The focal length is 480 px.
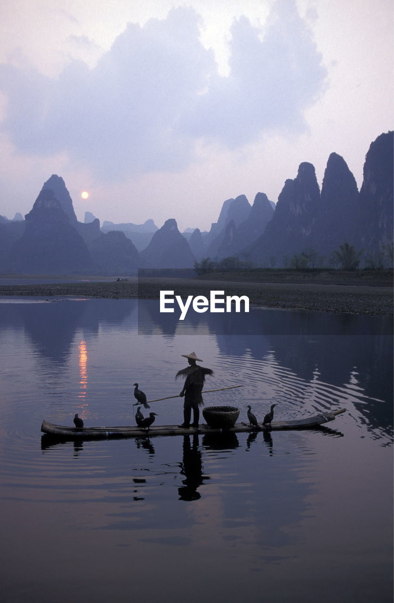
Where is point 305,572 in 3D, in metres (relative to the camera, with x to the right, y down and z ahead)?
(1.15, 2.85, 5.05)

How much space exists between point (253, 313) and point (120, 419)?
86.1 feet

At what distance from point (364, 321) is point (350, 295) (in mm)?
21450

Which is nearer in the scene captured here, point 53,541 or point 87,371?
point 53,541

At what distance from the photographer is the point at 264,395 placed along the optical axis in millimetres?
12555

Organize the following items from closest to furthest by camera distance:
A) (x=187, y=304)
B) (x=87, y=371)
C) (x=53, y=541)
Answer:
(x=53, y=541) → (x=87, y=371) → (x=187, y=304)

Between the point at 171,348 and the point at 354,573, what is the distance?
15102 millimetres

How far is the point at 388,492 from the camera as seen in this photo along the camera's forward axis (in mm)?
6984

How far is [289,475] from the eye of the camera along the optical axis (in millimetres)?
7547

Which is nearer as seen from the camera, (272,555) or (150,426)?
(272,555)

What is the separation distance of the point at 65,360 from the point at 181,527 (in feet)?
39.4

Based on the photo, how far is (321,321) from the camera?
3003cm

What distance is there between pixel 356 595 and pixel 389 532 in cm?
137

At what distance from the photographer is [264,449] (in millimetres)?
8828

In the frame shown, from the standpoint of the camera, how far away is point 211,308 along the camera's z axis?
1697 inches

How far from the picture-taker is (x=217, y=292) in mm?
59562

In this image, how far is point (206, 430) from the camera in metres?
9.32

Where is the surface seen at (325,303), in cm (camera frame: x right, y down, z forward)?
(1124, 19, 4206)

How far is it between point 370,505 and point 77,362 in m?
11.9

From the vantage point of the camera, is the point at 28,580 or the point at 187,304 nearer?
the point at 28,580

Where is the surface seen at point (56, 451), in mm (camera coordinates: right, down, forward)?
(-2461, 2630, 8406)

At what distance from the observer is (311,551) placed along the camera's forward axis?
5418 millimetres

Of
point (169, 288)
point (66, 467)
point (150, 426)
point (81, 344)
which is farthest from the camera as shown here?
point (169, 288)
